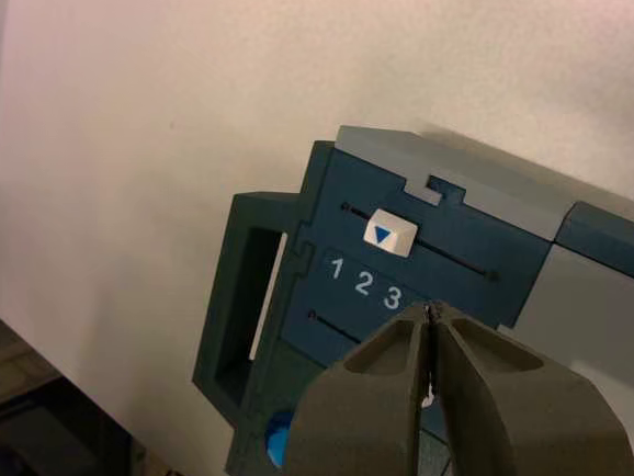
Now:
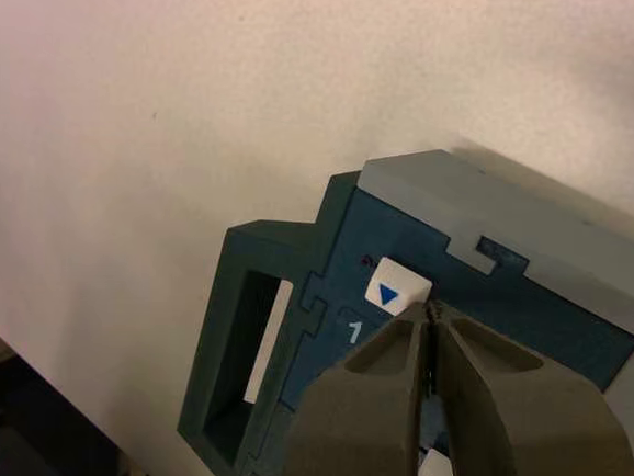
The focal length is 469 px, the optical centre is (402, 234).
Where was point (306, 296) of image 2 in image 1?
[297, 242]
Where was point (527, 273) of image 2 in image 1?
[465, 201]
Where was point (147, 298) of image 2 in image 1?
[164, 291]
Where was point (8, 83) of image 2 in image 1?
[44, 110]
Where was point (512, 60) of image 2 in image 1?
[465, 56]
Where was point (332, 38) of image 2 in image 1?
[320, 50]
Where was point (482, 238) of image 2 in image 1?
[430, 177]
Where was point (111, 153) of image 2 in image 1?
[133, 162]
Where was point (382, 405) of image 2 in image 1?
on the gripper
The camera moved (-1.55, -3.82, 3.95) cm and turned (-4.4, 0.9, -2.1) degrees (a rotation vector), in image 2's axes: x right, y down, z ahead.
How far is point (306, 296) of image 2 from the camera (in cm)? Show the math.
Same point in image 1: (297, 242)
Lens distortion: small
Without the rotation = (297, 242) rotated by (4.4, -0.9, 2.1) degrees = (289, 202)
Shift in y = 202 − 296 = -94 px
Pixels from centre = 202 − 234 = -32 px
Depth = (focal length × move down − pixels from centre × move ahead) ÷ shift = (469 × (-3.82) − (-32) × 3.95) ÷ (-94) = (-1791.58 − (-126.4)) ÷ (-94) = -1665.18 ÷ (-94) = 17.7 cm
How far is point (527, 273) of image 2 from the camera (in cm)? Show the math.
Same point in image 1: (465, 201)
Lens distortion: small
Without the rotation = (465, 201) rotated by (4.4, -0.9, 2.1) degrees = (460, 167)
Shift in y = 167 − 273 = -106 px
Pixels from centre = 167 − 234 = -67 px
Depth = (focal length × move down − pixels from centre × move ahead) ÷ shift = (469 × (-3.82) − (-67) × 3.95) ÷ (-106) = (-1791.58 − (-264.65)) ÷ (-106) = -1526.93 ÷ (-106) = 14.4 cm
